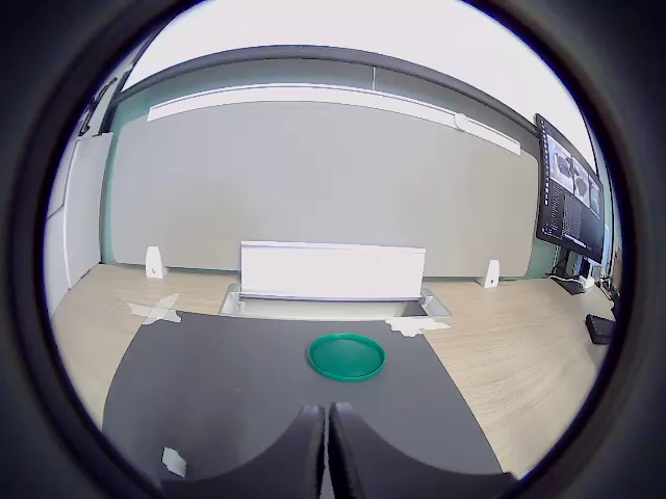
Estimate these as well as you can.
**Question:** Looking at this photo, what's the depth of the surface at (x=202, y=195) (m)? No need to be exact.
**Answer:** 0.43 m.

**Question:** depth check: the surface at (x=265, y=334) vs the surface at (x=418, y=97), which is farther
**Answer:** The surface at (x=418, y=97).

**Question:** What's the depth of the surface at (x=374, y=185) in this frame (m)? No need to be exact.
**Answer:** 0.47 m.

**Question:** Kindly provide the distance between the surface at (x=374, y=185) and the surface at (x=434, y=55). Report lengths in m. No need to be exact.
**Answer:** 0.33 m.

**Question:** How far away from the viewer does the surface at (x=375, y=306) sit (m)? No need to be exact.
**Answer:** 0.48 m.

**Question:** Given 0.2 m, is the surface at (x=200, y=149) nearer the camera than that?
**Answer:** No.

**Question:** Check whether the distance from the camera to the surface at (x=434, y=55) exceeds 0.3 m.
**Answer:** Yes.

